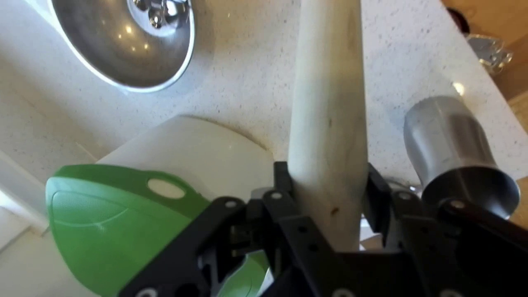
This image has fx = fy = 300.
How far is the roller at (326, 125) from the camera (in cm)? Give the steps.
True size: about 3.8 cm
Edge pixels: (290, 125), (366, 125)
Size in the image = 366 - 290 = 76 px
Distance = focal length * true size / size in the image = 300 * 3.8 / 76 = 15.0 cm
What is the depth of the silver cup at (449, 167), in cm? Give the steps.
True size: about 8.2 cm
Edge pixels: (421, 185), (489, 144)
Size in the image = sqrt((489 - 421)^2 + (185 - 144)^2) = 79 px
Distance = focal length * true size / size in the image = 300 * 8.2 / 79 = 31.1 cm
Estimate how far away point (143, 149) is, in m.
0.390
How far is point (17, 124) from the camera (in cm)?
65.2
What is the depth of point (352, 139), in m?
0.148
